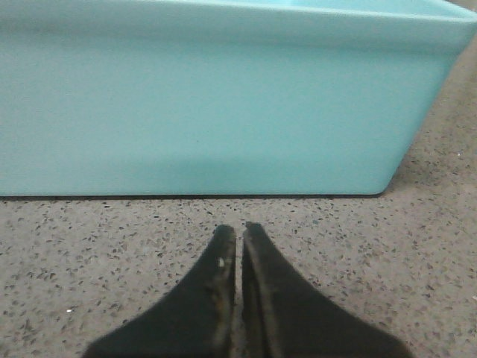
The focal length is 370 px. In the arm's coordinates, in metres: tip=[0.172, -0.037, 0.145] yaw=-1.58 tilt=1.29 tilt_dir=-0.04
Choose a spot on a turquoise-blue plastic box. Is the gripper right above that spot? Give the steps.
Turquoise-blue plastic box: at (135, 97)
Spot straight below the gripper: (221, 337)
Error right in the picture ≈ -0.047 m
Error up in the picture ≈ 0.070 m
Picture right, in the arm's axes = (cos(yaw), sin(yaw)) = (cos(-1.58), sin(-1.58)) = (-0.009, -1.000)
Picture up, in the arm's axes = (-sin(yaw), cos(yaw)) = (1.000, -0.009)
Move = error right × picture right + error up × picture up = -0.047 × (-0.009, -1.000) + 0.070 × (1.000, -0.009) = (0.070, 0.046) m
Target = tip + move = (0.172, -0.037) + (0.070, 0.046) = (0.242, 0.009) m
Length of the move = √(0.070² + 0.046²) = 0.084 m
Lined up (within 0.02 m)? 0.084 ≥ 0.02, so no
